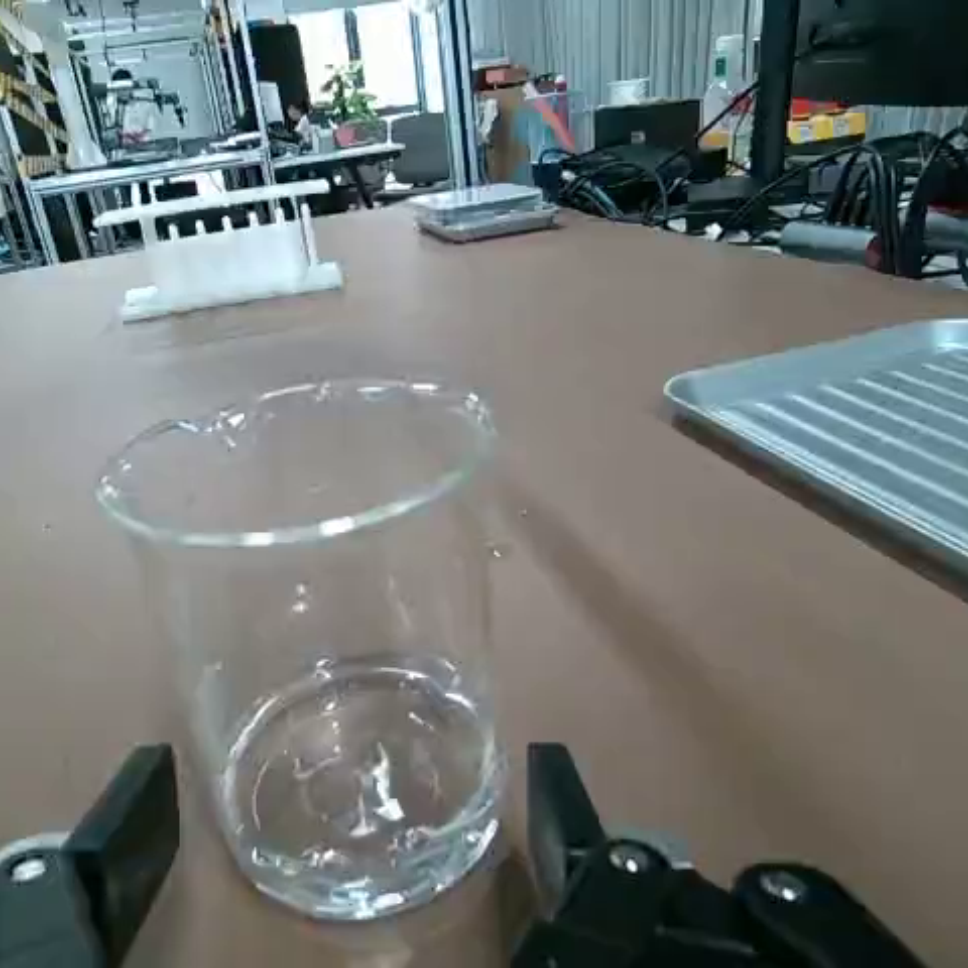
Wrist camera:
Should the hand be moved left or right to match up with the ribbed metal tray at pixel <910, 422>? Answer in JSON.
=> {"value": "right"}
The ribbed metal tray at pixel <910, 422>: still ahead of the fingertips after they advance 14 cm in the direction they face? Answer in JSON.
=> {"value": true}
